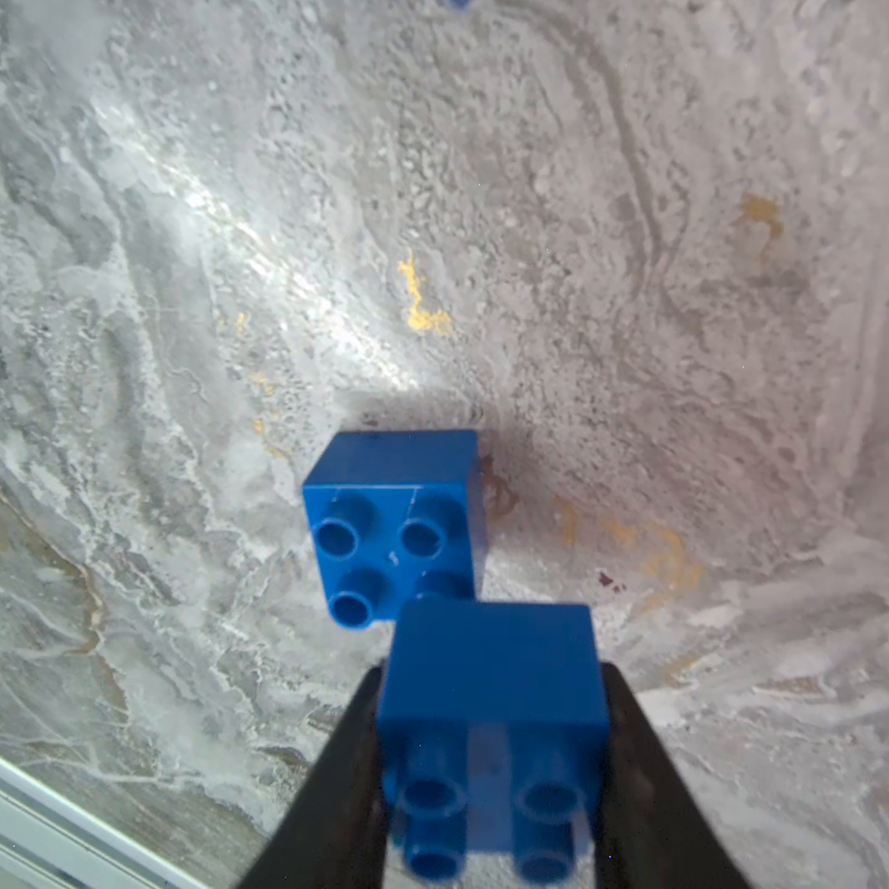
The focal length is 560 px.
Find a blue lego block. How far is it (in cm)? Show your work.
Location: (492, 709)
Endpoints: (380, 739), (605, 745)
Size in the image = √((605 − 380)² + (745 − 739)²) = 225 px
Physical size ≈ 2.8 cm
Depth = focal length × physical size / size in the image = 560 × 2.8 / 225 = 7.0 cm
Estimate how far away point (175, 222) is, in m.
0.109
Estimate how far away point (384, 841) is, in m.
0.068
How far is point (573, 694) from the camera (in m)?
0.072
